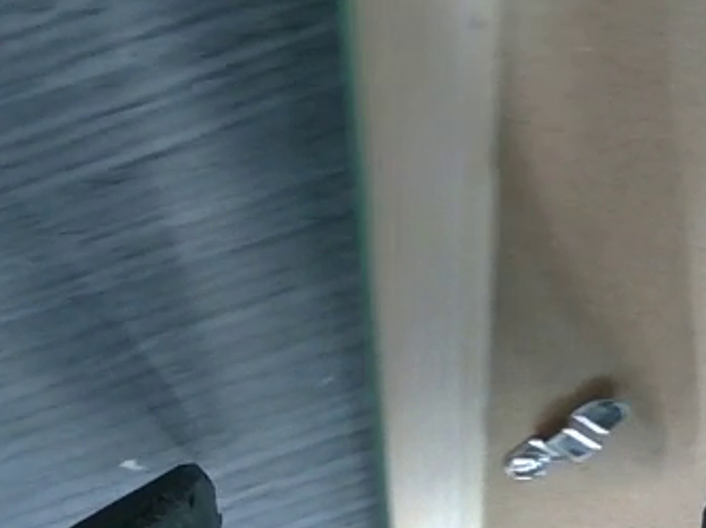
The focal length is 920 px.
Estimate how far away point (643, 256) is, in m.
0.139
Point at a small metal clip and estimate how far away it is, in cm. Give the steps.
Position in the image: (576, 442)
Edges: (512, 477), (627, 406)
Span in pixels = √((627 − 512)² + (477 − 406)²) = 135 px
Actual span ≈ 2.5 cm
Distance = focal length × actual span / span in pixels = 920 × 2.5 / 135 = 17.0 cm
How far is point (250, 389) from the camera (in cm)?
14.5
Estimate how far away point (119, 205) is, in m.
0.119
